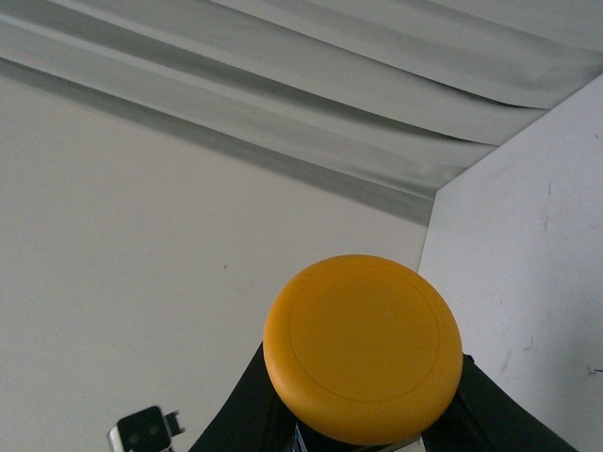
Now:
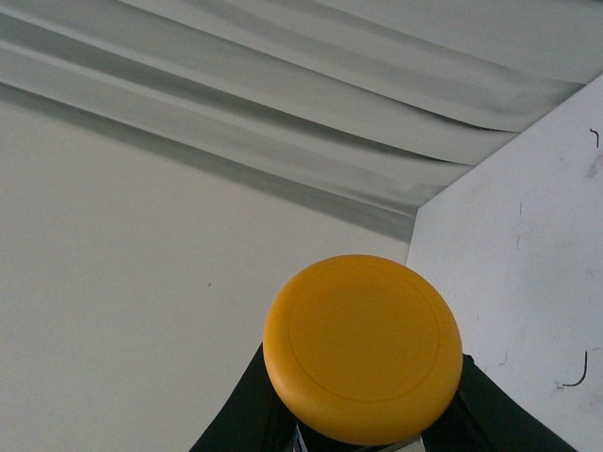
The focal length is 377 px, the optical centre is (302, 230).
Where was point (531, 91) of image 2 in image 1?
[565, 63]
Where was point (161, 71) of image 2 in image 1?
[175, 49]
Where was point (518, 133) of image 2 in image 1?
[548, 110]
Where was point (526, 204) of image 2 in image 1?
[555, 184]
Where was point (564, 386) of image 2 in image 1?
[596, 371]
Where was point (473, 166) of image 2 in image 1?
[497, 145]
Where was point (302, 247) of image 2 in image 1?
[318, 230]
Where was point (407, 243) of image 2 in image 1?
[425, 226]
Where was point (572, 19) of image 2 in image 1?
out of view
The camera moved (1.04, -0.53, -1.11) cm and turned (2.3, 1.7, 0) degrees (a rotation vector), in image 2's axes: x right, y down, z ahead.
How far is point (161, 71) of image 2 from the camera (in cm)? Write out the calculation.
Same point in image 1: (175, 49)
Lens distortion: small
With the camera's turn undone = (175, 49) rotated by (-2.3, -1.7, 0) degrees = (165, 66)
Parallax in y = 66 - 71 = -5 px, too small to triangulate
Estimated depth: about 61.8 cm
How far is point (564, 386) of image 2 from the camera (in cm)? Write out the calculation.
Same point in image 1: (596, 371)
Lens distortion: small
With the camera's turn undone = (596, 371) rotated by (-2.3, -1.7, 0) degrees = (583, 385)
Parallax in x = 583 - 564 = 19 px
Pixels from centre = 583 - 302 = 281 px
Depth = (focal length * move right - pixels from centre * move ahead) / parallax = (377 * 1.04 - 281 * (-1.11)) / 19 = (392.08 - (-311.91)) / 19 = 703.99 / 19 = 37.1 cm
